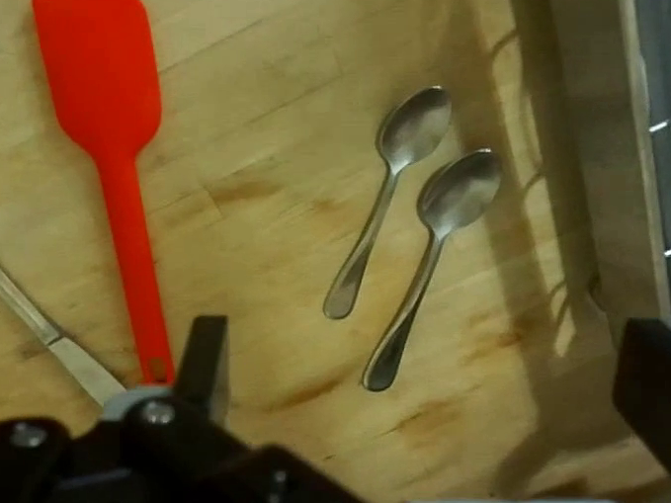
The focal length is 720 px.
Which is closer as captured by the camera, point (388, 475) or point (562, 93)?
point (562, 93)

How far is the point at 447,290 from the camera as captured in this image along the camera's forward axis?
487 mm

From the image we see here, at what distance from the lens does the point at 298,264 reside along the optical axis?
1.488 ft

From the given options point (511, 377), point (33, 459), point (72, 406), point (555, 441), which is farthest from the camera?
point (555, 441)

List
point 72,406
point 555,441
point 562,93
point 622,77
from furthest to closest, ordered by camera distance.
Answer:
point 555,441, point 72,406, point 562,93, point 622,77

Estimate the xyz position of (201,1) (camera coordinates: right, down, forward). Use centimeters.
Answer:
(-6.8, -12.6, 36.4)

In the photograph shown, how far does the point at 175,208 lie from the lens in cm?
41.8

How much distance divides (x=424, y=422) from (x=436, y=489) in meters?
0.076

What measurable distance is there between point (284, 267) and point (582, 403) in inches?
10.57

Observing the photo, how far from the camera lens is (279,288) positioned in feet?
1.508

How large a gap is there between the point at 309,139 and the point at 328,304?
115 millimetres

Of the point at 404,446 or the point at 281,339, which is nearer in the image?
the point at 281,339

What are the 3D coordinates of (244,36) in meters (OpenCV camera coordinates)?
(-0.048, -0.112, 0.378)

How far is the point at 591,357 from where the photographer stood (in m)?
0.542

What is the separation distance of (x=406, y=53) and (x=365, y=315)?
17.3 centimetres

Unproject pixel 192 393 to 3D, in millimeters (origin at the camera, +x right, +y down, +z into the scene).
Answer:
(-25, 25, 124)

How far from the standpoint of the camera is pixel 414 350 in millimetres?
506

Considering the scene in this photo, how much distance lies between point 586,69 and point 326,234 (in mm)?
176

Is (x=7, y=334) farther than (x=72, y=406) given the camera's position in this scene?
No

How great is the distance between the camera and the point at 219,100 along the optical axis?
1.286 ft

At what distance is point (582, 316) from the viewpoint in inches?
20.50

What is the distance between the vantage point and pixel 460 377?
527mm

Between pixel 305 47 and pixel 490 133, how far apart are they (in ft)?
0.404
